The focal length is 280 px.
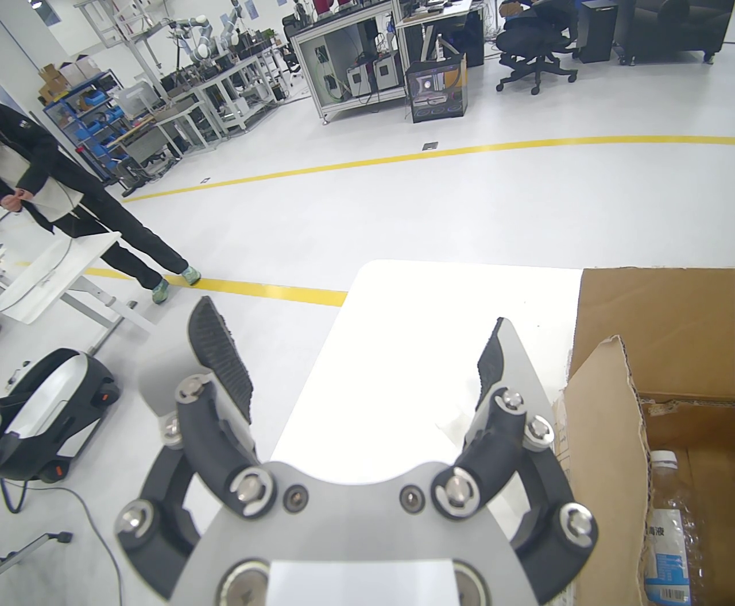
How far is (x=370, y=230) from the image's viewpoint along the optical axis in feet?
5.742

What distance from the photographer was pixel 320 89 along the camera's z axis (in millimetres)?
2928

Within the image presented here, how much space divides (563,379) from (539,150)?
1.986m

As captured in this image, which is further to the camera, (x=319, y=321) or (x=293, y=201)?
(x=293, y=201)

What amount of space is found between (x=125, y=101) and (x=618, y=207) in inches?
237.08

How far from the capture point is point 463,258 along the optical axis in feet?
4.605

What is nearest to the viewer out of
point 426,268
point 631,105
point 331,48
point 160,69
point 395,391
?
point 395,391

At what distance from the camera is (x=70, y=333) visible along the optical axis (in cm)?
202.9

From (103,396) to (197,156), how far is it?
385.6 cm

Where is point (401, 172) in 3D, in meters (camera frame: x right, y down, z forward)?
(0.333, -1.009, 2.061)

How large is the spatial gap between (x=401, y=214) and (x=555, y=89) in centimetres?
198.0

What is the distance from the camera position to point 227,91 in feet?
12.640

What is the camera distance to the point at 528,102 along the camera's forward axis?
218.8cm

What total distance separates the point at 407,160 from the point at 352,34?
1887 mm

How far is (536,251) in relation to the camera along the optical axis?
130.6cm

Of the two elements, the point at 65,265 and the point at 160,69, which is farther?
the point at 160,69

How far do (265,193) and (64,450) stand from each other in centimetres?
226.5

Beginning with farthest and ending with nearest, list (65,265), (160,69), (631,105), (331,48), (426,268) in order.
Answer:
(160,69) > (331,48) > (631,105) > (65,265) > (426,268)

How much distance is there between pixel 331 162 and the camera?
8.192ft

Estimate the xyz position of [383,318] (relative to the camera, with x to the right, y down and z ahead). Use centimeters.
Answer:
(5.5, 2.7, 57.7)

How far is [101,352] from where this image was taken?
1.789m

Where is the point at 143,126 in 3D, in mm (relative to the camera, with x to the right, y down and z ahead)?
(-3270, -2730, 3923)

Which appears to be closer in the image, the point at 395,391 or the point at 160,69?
the point at 395,391
